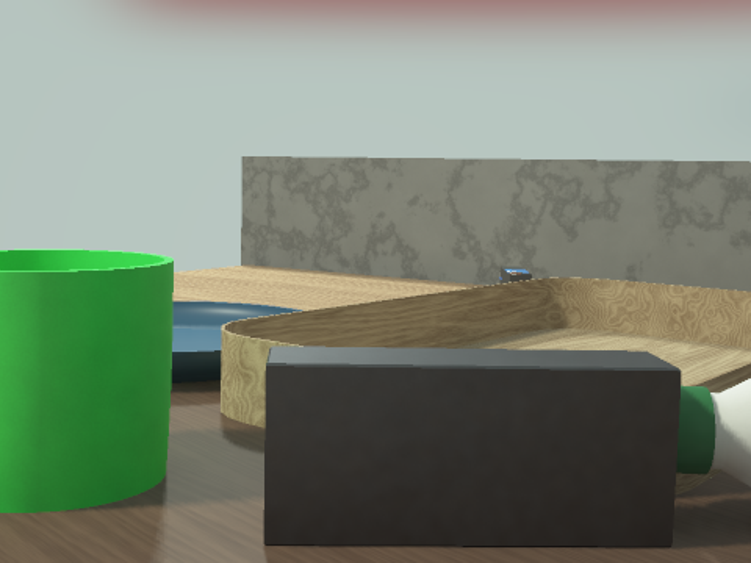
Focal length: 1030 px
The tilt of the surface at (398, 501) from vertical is 0°.
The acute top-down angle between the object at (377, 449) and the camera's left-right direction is 4°.
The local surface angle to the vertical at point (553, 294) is 0°.
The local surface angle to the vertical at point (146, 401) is 2°.
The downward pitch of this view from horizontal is 6°.
